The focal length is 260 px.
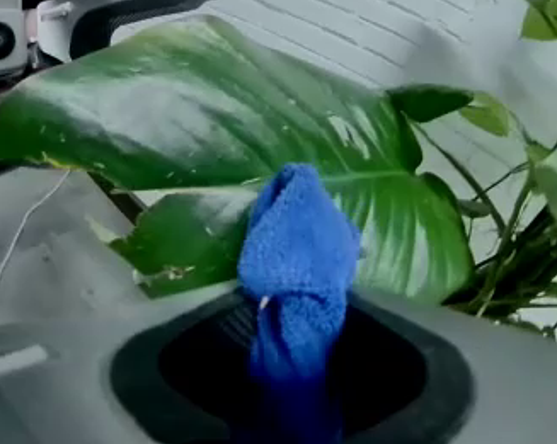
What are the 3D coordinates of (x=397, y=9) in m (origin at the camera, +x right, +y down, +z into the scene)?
(0.279, -0.485, 0.426)

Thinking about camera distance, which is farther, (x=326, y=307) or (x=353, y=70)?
(x=353, y=70)

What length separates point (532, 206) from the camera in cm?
47.4

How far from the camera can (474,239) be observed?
581mm

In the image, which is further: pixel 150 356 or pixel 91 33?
pixel 91 33

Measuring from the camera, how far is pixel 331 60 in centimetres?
55.4

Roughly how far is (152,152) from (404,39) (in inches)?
24.81

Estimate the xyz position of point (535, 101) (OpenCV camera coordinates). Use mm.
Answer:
(585, -238, 375)

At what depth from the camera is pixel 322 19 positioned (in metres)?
0.513

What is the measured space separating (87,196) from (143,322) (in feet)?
5.001

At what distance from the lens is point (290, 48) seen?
1.925 feet

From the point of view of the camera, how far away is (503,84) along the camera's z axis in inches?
15.60

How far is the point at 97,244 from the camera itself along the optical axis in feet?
3.635

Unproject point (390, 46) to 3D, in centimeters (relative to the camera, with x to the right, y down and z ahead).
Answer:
(26.6, -40.4, 47.6)

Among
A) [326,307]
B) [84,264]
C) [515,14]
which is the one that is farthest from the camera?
[84,264]

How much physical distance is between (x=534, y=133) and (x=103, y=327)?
0.750m

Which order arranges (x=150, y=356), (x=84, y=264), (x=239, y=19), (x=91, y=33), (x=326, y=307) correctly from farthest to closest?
(x=84, y=264), (x=239, y=19), (x=91, y=33), (x=326, y=307), (x=150, y=356)

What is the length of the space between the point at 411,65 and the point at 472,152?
0.842ft

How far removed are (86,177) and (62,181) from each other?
13.6cm

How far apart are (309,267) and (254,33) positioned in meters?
0.765

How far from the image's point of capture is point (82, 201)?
1200 millimetres

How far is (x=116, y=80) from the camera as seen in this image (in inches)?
3.55

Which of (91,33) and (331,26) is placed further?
(331,26)
